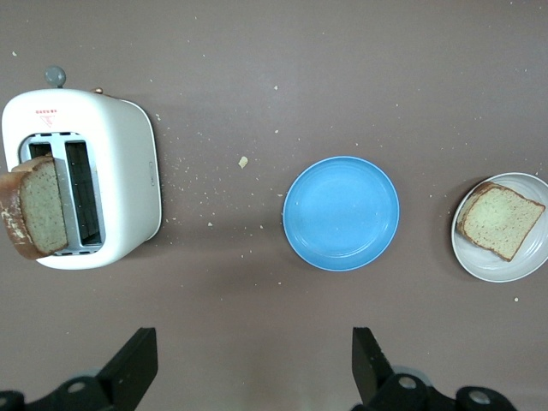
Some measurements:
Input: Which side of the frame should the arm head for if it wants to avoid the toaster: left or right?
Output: Right
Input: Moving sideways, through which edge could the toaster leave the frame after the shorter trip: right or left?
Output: Left
